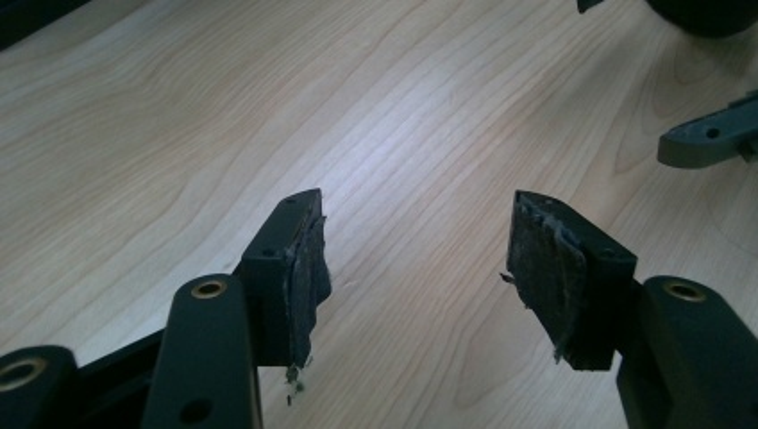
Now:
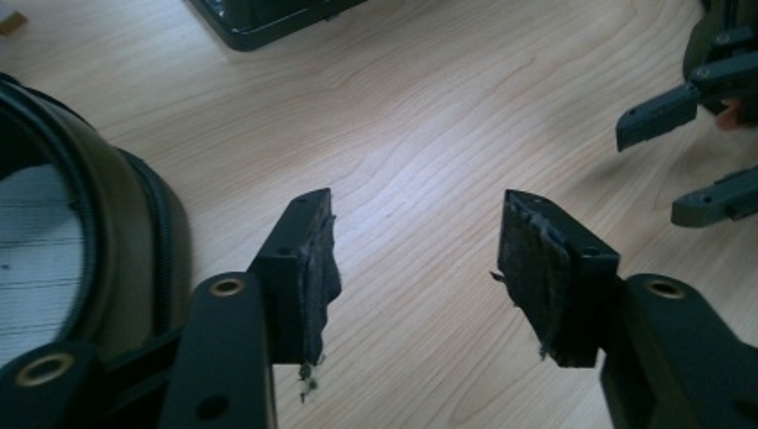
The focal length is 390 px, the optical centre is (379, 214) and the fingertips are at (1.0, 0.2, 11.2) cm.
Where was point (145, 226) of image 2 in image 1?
out of view
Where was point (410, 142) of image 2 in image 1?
[255, 145]
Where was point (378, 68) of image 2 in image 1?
[202, 46]
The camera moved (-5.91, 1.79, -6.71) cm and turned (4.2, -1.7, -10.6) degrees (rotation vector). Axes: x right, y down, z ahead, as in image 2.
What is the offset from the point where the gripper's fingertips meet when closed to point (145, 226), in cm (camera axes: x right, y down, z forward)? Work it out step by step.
Match in image 1: out of view, so can't triangulate
Depth by eye ≈ 12.9 cm
Right of the camera = (x - centre x) * depth / focal length = (145 - 379) * 12.9 / 390 = -7.7 cm
Down from the camera = (y - centre y) * depth / focal length = (226 - 214) * 12.9 / 390 = 0.4 cm
Offset = (right, down, depth) - fingertips = (-7.7, 0.4, 12.9) - (1.0, 0.2, 11.2) = (-8.7, 0.2, 1.7) cm
Would closing now pinch that exact spot? no
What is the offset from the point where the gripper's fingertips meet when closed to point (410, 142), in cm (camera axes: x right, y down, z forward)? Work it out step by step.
Match in image 1: (255, 145)
Lens distortion: small
Corrected for the turn = (255, 145) rotated by (-4.2, 1.7, 10.6) degrees = (281, 154)
Parallax in x = 281 - 410 = -129 px
Pixels from centre = 281 - 379 = -98 px
Depth = (focal length * move right - pixels from centre * move ahead) / parallax = (390 * (-5.91) - (-98) * (-6.71)) / (-129) = (-2304.9 - 657.58) / (-129) = -2962.48 / (-129) = 23.0 cm
Right of the camera = (x - centre x) * depth / focal length = (410 - 379) * 23.0 / 390 = 1.8 cm
Down from the camera = (y - centre y) * depth / focal length = (142 - 214) * 23.0 / 390 = -4.2 cm
Offset = (right, down, depth) - fingertips = (1.8, -4.2, 23.0) - (1.0, 0.2, 11.2) = (0.8, -4.4, 11.8) cm
Would closing now pinch that exact spot? no
